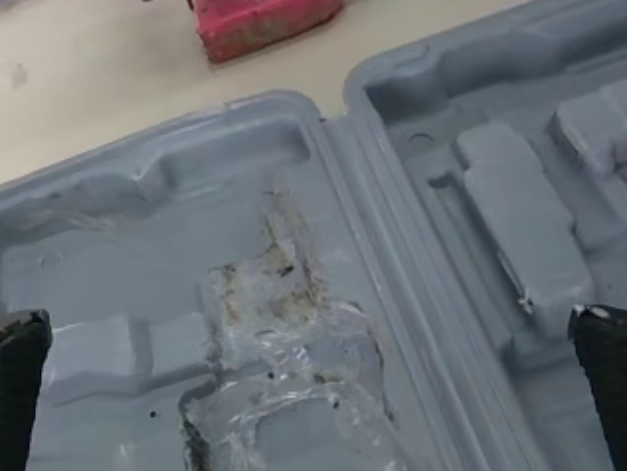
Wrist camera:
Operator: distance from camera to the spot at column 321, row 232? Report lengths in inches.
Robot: 8.5 in
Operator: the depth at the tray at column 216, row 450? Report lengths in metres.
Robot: 0.185 m
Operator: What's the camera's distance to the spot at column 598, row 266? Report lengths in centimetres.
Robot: 19.4 cm
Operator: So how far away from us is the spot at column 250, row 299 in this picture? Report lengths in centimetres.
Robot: 21.1 cm
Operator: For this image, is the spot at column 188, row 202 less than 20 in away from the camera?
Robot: yes
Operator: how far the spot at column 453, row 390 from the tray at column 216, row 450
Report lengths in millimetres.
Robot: 58 mm
